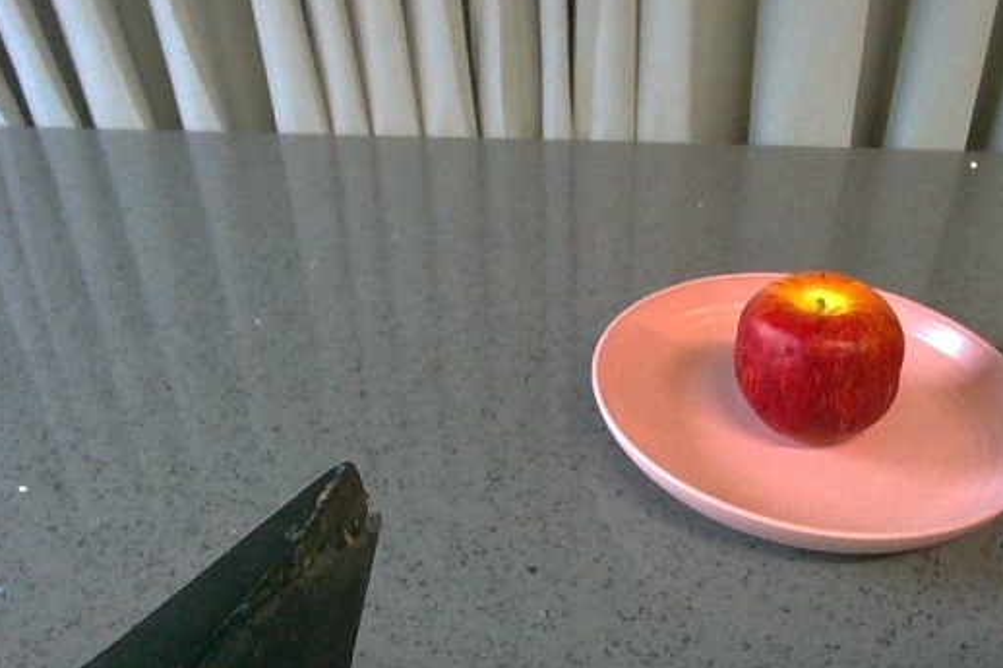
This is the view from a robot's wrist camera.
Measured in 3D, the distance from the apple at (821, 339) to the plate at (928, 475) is 77 mm.
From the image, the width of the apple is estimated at 68 mm.
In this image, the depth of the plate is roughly 320 mm.
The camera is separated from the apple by 303 mm.
